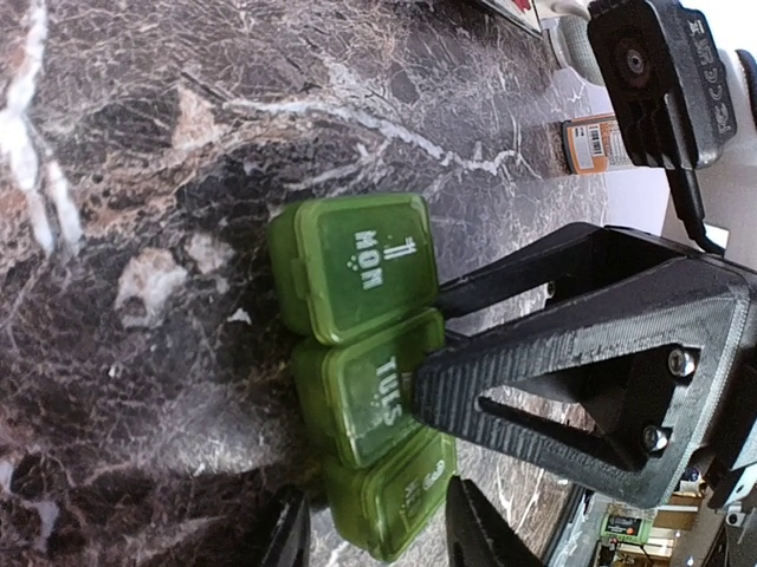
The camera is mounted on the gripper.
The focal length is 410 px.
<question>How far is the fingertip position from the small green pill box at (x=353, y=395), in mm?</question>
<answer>35</answer>
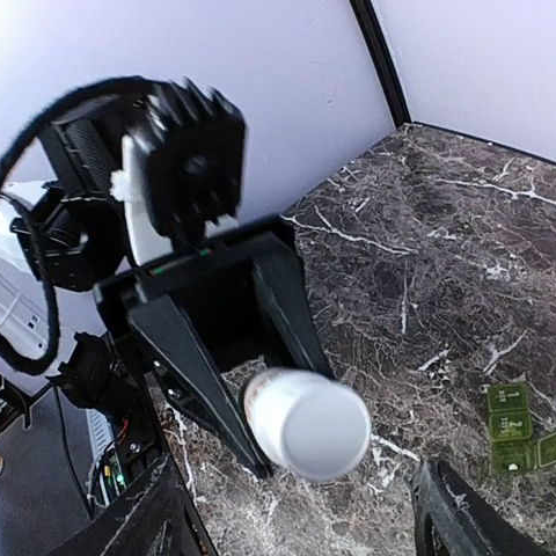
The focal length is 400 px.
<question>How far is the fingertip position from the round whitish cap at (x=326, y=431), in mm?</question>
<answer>17</answer>
